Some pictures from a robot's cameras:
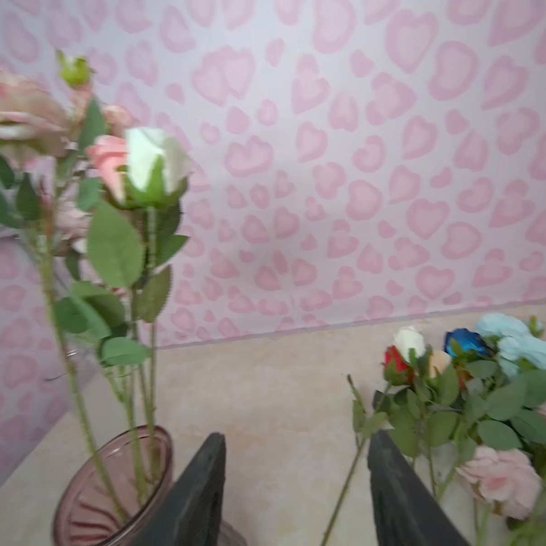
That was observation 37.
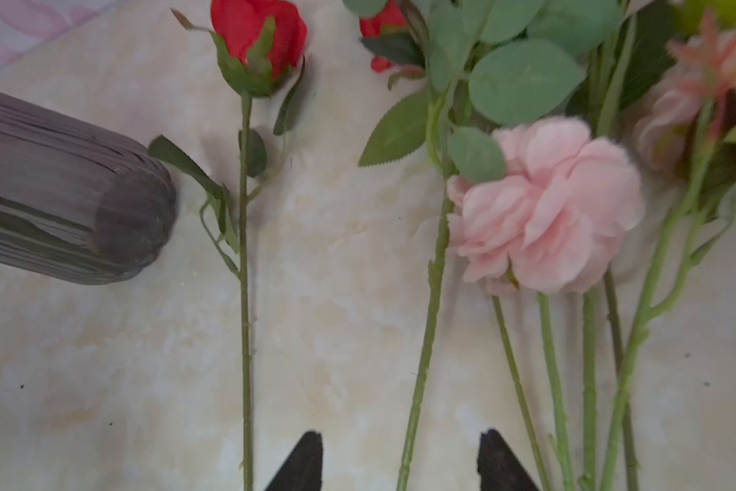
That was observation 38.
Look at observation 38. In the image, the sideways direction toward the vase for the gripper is left.
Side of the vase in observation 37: left.
